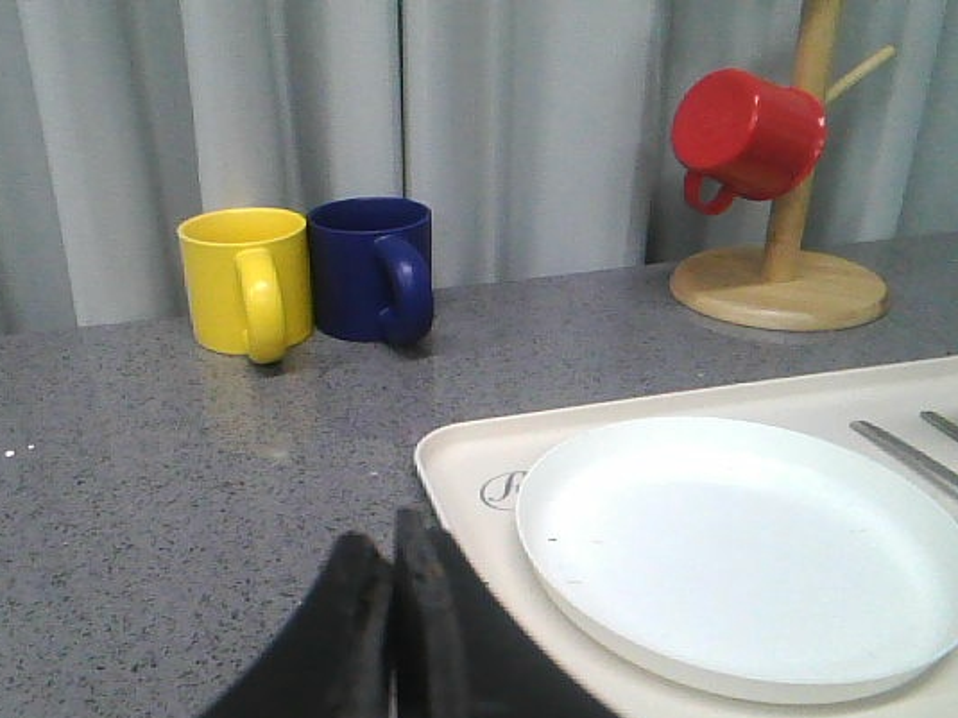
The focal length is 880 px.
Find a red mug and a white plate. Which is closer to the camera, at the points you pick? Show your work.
Red mug: pixel (749, 133), depth ≈ 53.9 cm
White plate: pixel (756, 563), depth ≈ 38.6 cm
Comparison: 38.6 < 53.9
Answer: white plate
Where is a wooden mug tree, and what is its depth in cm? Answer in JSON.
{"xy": [785, 287], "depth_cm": 64.7}
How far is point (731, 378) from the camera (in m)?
0.546
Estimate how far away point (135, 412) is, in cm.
54.2
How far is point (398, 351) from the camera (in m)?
0.605
